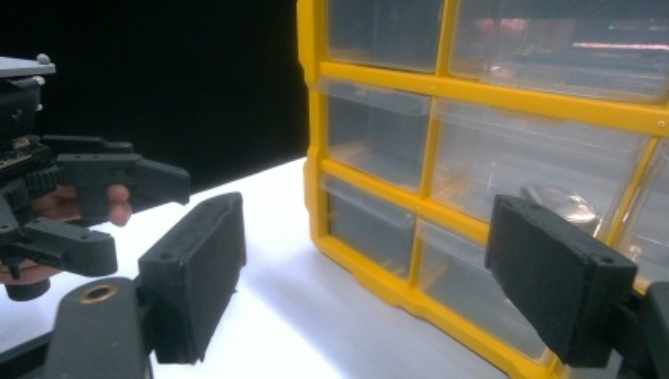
> Compare the depth of the surface at (384,272) and the organiser near (474,101). Which is farther?
The surface at (384,272)
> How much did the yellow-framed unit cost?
The photo can't show what the yellow-framed unit cost.
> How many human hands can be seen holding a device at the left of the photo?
One hand
> In terms of distance to the camera, which is greater: the surface at (571,199) or the surface at (384,111)?
The surface at (384,111)
> Tell me how far into the scene the surface at (448,356) sits, measured from the camera. Use cm.
28.4cm
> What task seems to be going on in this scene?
Handling a drawer unit with grippers
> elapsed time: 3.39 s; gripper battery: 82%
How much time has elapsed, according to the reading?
The elapsed time is 3.39 s.
> What's nearer the camera in this picture, the surface at (461,29) or the surface at (292,84)?
The surface at (461,29)
